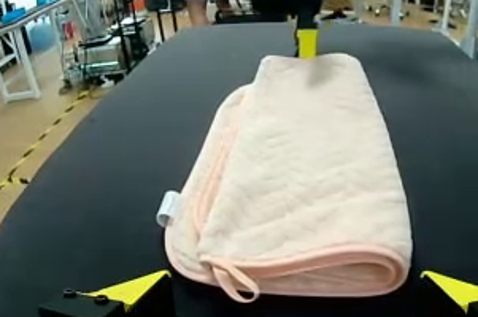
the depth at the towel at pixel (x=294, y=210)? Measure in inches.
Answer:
around 10.1 inches
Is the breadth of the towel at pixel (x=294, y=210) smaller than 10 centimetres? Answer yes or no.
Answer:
no
